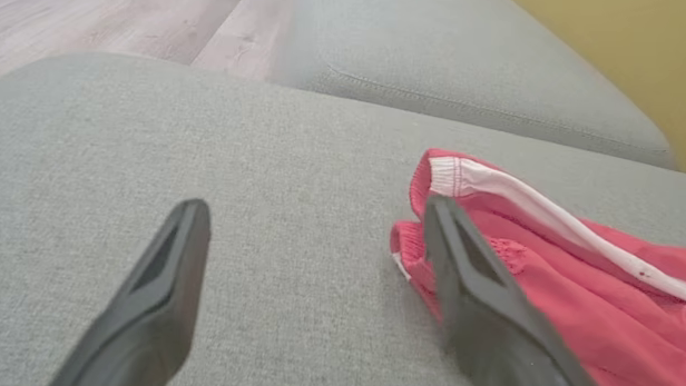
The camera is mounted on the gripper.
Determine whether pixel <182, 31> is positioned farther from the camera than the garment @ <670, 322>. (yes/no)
yes
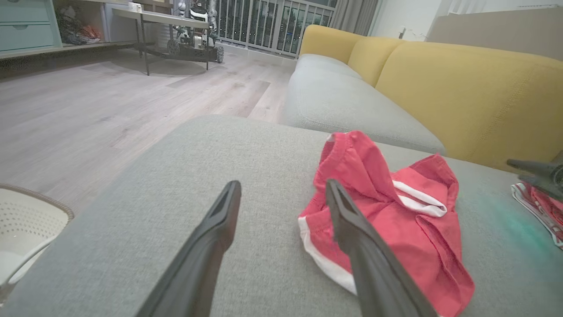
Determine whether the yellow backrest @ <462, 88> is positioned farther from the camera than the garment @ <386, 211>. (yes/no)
yes
